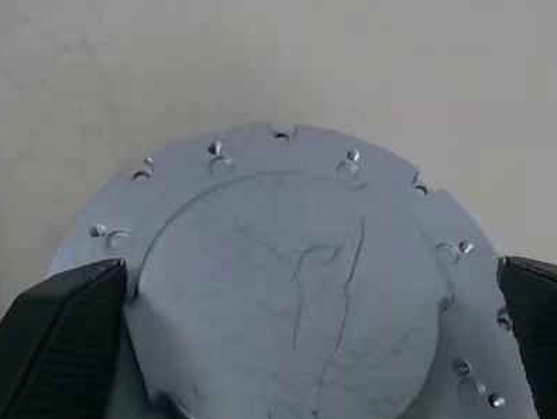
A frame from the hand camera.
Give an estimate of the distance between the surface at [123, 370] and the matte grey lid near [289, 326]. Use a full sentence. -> distance from the surface at [123, 370] to the matte grey lid near [289, 326] is roughly 1.1in
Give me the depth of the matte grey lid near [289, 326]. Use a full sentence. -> The matte grey lid near [289, 326] is at a depth of 3.7in.
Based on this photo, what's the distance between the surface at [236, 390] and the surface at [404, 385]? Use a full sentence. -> Between the surface at [236, 390] and the surface at [404, 385], the distance is 1.1in.
